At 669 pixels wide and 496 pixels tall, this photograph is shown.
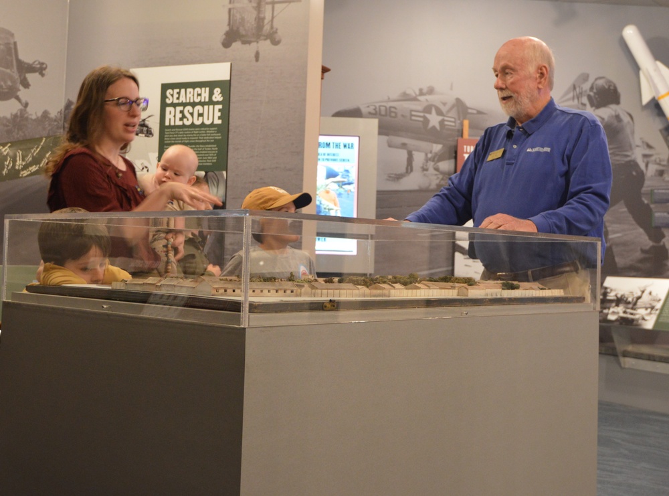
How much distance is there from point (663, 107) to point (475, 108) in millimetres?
1888

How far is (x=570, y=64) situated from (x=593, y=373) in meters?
5.85

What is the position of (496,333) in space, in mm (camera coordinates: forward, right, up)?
(1570, 376, -199)

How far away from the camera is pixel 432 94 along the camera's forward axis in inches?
277

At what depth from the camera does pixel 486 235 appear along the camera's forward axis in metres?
1.60

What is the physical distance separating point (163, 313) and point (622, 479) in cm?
321

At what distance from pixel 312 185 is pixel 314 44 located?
0.84 meters

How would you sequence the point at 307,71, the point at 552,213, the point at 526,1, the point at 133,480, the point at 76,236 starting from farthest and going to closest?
the point at 526,1 > the point at 307,71 > the point at 552,213 > the point at 76,236 > the point at 133,480

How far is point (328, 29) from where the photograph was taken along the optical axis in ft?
22.9

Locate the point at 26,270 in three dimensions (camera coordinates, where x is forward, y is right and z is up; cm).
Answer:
(146, -66, -5)

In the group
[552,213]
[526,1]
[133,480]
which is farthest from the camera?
[526,1]

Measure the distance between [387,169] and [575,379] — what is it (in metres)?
5.35

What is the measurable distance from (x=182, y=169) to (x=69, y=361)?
2.16 meters

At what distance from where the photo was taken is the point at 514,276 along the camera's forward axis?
5.70ft

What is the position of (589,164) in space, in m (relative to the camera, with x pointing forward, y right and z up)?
(2.30, 0.86, 0.28)

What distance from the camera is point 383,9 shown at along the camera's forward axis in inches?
275

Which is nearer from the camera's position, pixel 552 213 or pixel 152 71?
pixel 552 213

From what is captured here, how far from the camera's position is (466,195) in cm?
271

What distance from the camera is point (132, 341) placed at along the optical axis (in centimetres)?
120

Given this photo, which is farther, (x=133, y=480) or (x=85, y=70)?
(x=85, y=70)

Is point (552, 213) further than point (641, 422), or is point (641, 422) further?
point (641, 422)

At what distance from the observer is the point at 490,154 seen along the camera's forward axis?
2.59 metres

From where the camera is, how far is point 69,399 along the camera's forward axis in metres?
1.30
